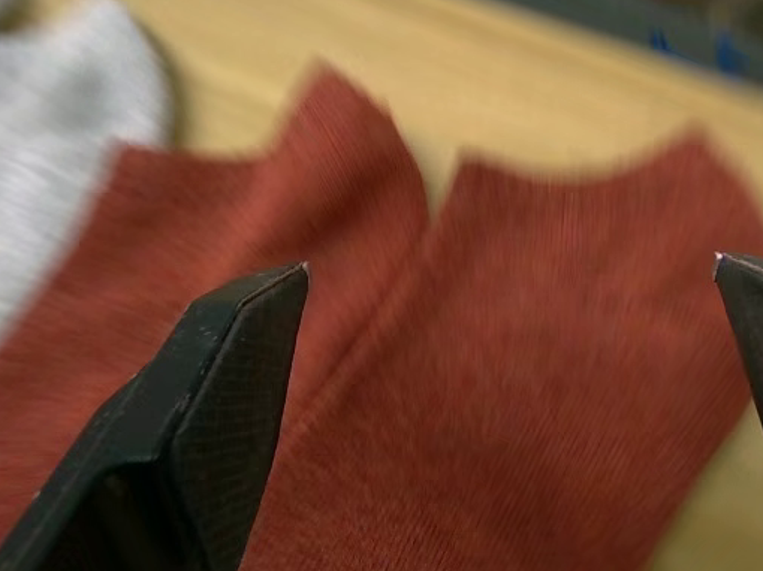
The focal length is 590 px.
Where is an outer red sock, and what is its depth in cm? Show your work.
Location: (537, 396)
Edge pixels: (386, 303), (685, 495)
Span in pixels = sqrt((685 - 386)**2 + (495 - 303)**2) = 355 px
Actual span ~ 8.4 cm
Depth = focal length * actual span / span in pixels = 590 * 8.4 / 355 = 14.0 cm
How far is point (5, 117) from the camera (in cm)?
18.0
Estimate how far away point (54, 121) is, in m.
0.178
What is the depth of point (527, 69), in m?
0.192
